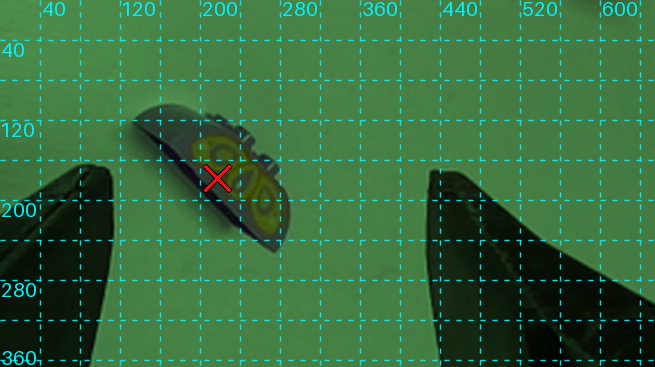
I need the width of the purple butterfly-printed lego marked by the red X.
2.7 cm
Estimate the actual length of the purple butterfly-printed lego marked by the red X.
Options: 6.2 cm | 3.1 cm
6.2 cm
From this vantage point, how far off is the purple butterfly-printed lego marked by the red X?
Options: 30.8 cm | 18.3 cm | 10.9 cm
30.8 cm
